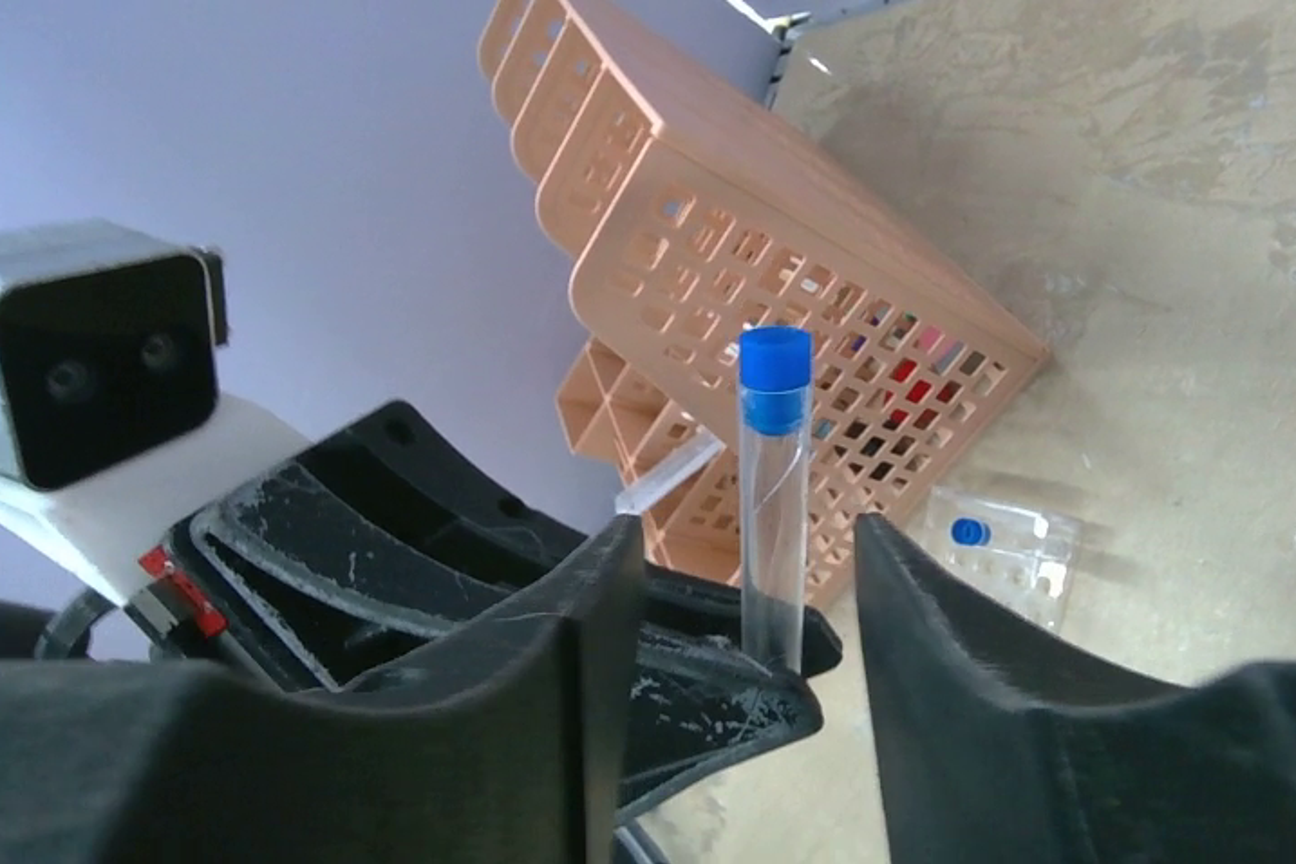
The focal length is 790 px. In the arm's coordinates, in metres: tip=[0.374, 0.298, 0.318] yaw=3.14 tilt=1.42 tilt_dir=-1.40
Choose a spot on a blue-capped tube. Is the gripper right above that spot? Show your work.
Blue-capped tube: at (772, 347)
Spot straight below the gripper: (749, 526)
Gap right in the picture ≈ 0.026 m
Gap up in the picture ≈ 0.020 m
Picture right, in the arm's axes = (cos(yaw), sin(yaw)) = (cos(3.14), sin(3.14)) = (-1.000, 0.002)
Picture up, in the arm's axes = (-sin(yaw), cos(yaw)) = (-0.002, -1.000)
Move = gap right × picture right + gap up × picture up = 0.026 × (-1.000, 0.002) + 0.020 × (-0.002, -1.000) = (-0.026, -0.020) m
Target = tip + move = (0.374, 0.298) + (-0.026, -0.020) = (0.348, 0.278) m
Distance to move = √((-0.026)² + (-0.020)²) = 0.033 m
Lined up (within 0.02 m)? 0.033 ≥ 0.02, so no
